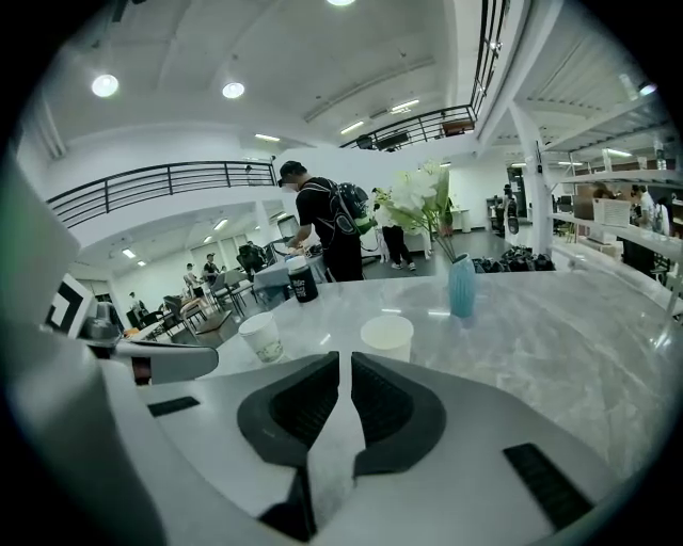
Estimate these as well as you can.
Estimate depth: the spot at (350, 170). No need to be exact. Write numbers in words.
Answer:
Three hundred twenty-seven centimetres
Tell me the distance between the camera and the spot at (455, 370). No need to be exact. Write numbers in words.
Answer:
Eighteen centimetres
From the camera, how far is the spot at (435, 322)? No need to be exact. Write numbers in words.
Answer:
Twenty-nine centimetres
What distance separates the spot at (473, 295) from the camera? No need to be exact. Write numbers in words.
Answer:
Twenty-six centimetres
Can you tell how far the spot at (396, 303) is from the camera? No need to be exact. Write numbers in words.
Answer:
Forty centimetres
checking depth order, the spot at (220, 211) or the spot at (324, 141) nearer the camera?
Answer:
The spot at (220, 211)
